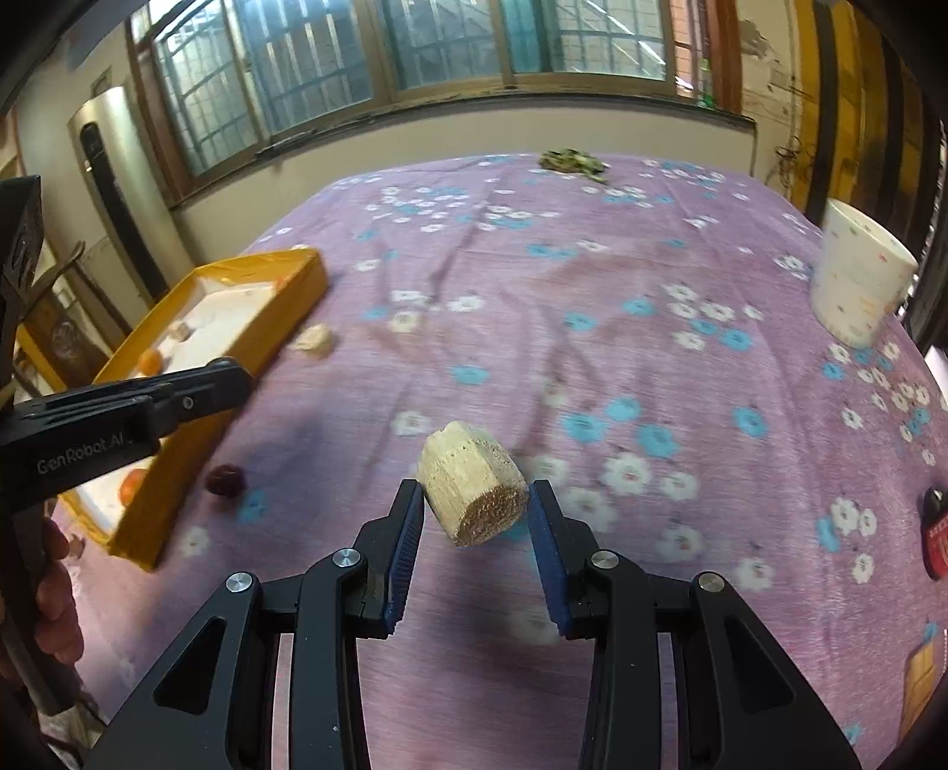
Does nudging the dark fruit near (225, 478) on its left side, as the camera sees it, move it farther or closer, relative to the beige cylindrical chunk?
closer
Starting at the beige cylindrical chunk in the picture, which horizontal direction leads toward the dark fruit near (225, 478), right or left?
left
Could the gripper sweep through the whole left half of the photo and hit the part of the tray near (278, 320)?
yes
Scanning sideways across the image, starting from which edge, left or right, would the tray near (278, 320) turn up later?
right
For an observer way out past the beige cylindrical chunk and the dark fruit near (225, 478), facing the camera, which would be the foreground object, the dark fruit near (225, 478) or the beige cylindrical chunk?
the dark fruit
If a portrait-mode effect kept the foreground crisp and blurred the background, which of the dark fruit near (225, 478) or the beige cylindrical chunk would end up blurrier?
the dark fruit
